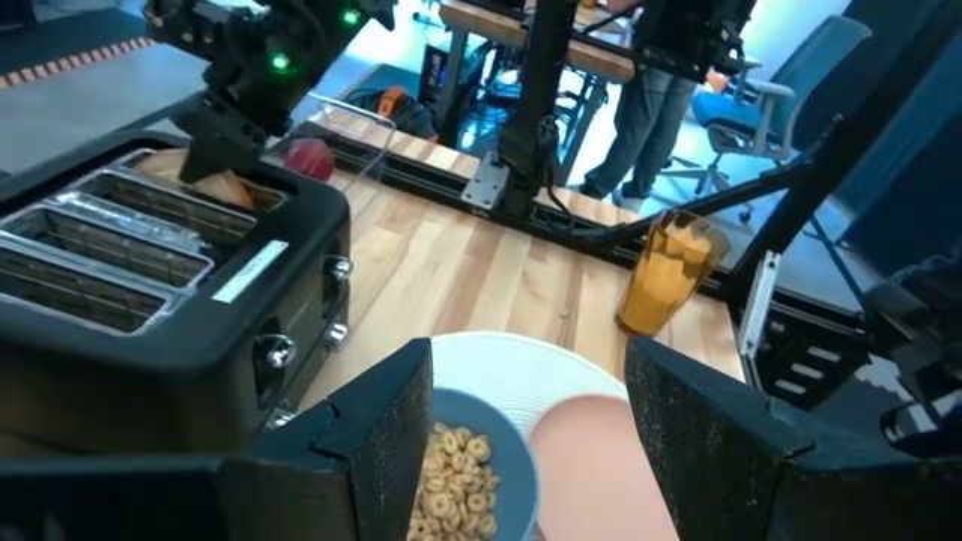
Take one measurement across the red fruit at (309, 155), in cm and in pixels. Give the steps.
Physical size ~ 6.2 cm
Edges: (289, 148), (334, 165)
Size in the image = sqrt((334 - 289)**2 + (165 - 148)**2) = 48 px
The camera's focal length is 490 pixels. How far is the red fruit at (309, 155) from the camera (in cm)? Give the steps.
Depth = focal length * physical size / size in the image = 490 * 6.2 / 48 = 63.3 cm
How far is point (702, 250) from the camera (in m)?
0.59
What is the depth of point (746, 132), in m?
2.94
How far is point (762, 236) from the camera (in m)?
0.70
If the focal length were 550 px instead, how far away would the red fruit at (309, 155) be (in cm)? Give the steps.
Depth = focal length * physical size / size in the image = 550 * 6.2 / 48 = 71.0 cm
